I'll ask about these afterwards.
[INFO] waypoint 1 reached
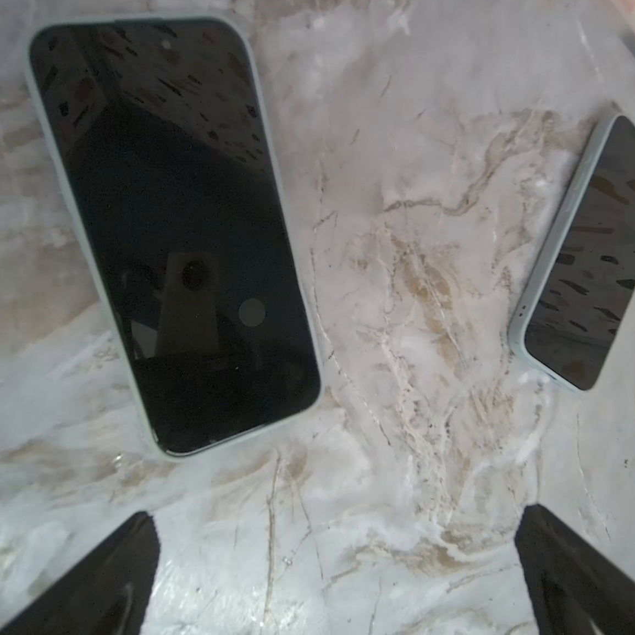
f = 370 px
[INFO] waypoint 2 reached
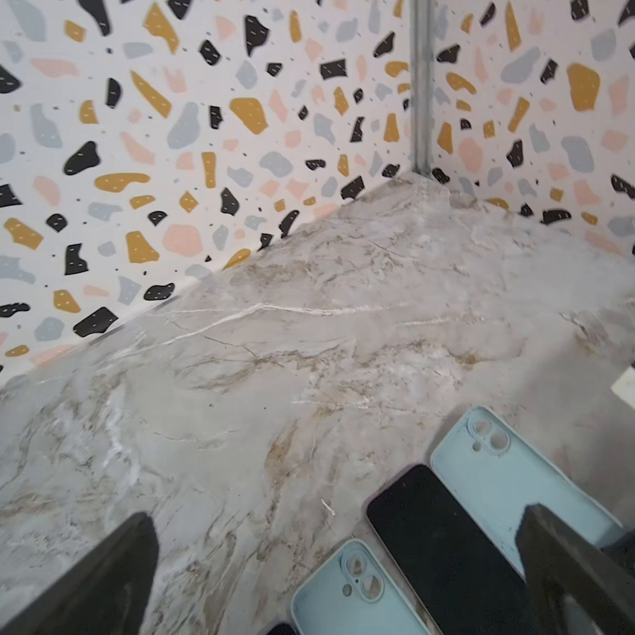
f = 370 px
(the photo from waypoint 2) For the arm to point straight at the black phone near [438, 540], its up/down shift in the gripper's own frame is 19.9 centimetres down.
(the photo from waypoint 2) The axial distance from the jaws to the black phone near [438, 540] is 13.6 centimetres.
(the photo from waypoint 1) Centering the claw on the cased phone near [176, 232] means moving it 5.7 centimetres to the left and 5.4 centimetres up.
